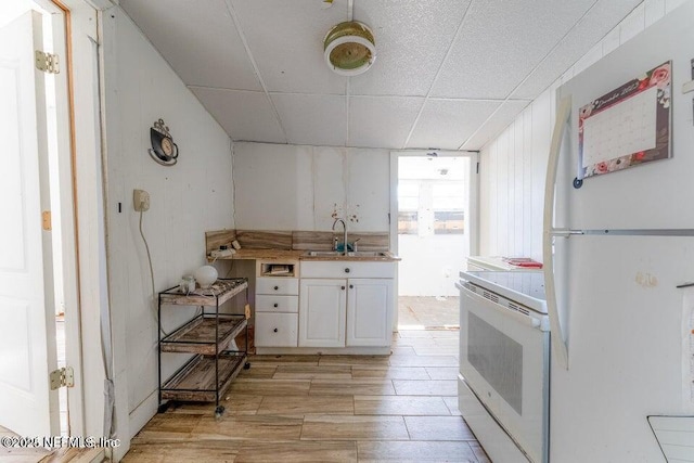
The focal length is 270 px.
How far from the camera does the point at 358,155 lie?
9.97 feet

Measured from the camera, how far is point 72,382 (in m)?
1.34

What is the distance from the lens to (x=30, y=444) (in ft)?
4.47

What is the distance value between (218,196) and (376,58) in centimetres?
182

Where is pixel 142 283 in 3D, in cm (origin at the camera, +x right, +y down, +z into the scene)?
(-119, 30, 159)

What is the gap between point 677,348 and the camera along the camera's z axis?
0.59 m

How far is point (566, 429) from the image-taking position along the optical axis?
0.90 metres

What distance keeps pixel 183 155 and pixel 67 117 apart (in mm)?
725

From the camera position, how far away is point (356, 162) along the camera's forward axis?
304 cm

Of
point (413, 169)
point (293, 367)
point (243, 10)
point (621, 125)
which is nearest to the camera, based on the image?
point (621, 125)

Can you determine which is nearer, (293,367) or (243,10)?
(243,10)

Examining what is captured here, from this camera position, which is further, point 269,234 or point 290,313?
point 269,234

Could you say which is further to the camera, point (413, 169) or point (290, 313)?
point (413, 169)

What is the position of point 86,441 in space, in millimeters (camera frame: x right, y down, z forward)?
(-1274, 1028, 1336)

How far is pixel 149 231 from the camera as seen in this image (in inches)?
64.5

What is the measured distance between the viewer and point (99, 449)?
134 centimetres

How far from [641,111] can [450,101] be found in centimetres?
169

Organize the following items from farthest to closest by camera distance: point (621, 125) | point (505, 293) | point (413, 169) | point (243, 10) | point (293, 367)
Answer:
point (413, 169)
point (293, 367)
point (243, 10)
point (505, 293)
point (621, 125)

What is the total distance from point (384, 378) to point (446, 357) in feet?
2.24

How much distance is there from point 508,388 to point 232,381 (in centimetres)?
181

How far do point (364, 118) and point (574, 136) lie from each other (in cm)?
181

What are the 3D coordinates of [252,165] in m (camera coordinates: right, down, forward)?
(-1.03, -0.72, 2.97)

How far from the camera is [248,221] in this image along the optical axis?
3012 mm
